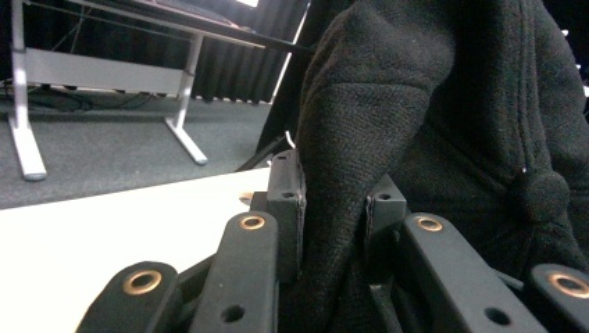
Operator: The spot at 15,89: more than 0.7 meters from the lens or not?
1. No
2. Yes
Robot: 2
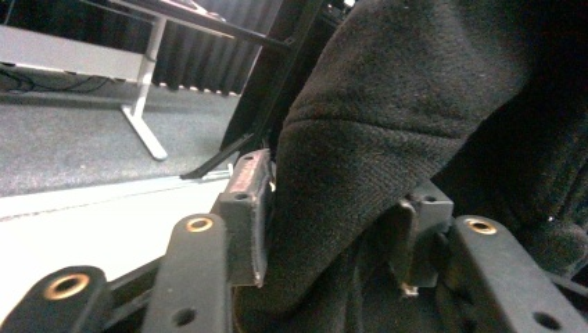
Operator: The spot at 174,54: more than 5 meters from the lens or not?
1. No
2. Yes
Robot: 1
